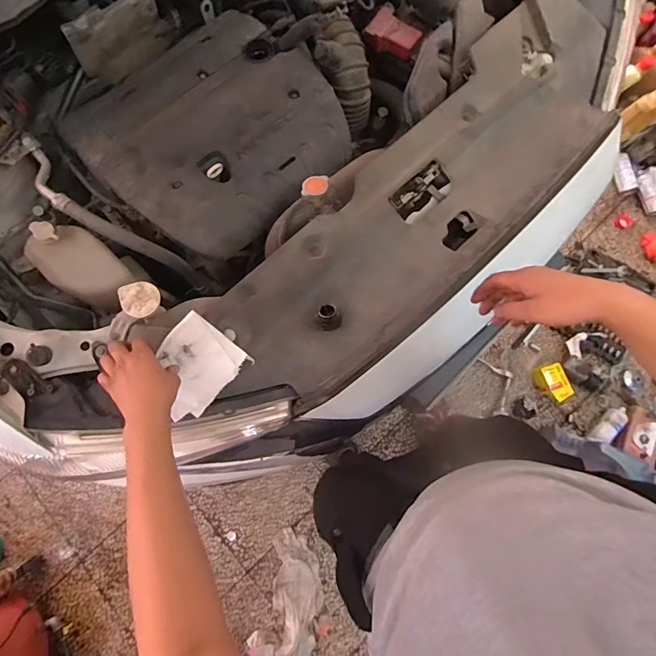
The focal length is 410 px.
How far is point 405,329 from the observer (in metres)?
0.647

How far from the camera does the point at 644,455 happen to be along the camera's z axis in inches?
59.63

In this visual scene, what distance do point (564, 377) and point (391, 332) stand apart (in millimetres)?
1132

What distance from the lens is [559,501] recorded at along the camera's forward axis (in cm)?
39.3

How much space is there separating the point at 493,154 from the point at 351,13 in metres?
0.409

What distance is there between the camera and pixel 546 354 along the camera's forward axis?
1.578 metres

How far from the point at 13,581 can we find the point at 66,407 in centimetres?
95.3

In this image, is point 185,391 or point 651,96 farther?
point 651,96

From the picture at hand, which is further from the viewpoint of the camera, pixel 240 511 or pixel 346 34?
pixel 240 511

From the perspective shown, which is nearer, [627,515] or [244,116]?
[627,515]

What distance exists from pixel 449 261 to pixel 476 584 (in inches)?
18.50

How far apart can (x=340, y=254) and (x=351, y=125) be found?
0.337 m

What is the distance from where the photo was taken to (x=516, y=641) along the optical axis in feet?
0.880

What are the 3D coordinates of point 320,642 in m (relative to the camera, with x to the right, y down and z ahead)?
(-0.036, 0.958, 1.328)

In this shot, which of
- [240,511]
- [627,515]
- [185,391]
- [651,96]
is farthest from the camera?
[651,96]

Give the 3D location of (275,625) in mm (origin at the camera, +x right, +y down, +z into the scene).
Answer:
(-171, 900, 1296)

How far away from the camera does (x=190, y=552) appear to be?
1.348ft

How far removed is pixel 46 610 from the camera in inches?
45.08

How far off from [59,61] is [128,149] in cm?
46.9

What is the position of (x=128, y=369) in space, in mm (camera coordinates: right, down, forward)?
(-263, 54, 511)

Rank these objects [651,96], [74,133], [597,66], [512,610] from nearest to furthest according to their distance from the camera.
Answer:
[512,610] → [74,133] → [597,66] → [651,96]

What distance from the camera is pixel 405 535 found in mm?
463

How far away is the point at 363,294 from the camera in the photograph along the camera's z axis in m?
0.662
